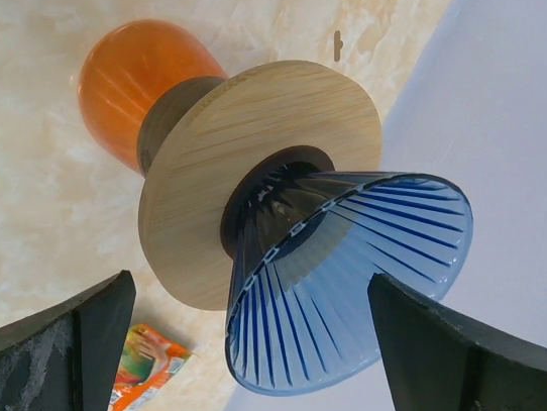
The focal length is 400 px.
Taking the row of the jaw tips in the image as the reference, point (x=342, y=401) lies below it.
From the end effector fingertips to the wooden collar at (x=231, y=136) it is 0.054 m.
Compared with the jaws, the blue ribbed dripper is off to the right.
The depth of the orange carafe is 0.199 m.
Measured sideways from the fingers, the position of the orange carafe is 0.062 m to the left.
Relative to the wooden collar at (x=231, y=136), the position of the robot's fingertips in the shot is lower.
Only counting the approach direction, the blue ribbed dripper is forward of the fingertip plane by 0.016 m.
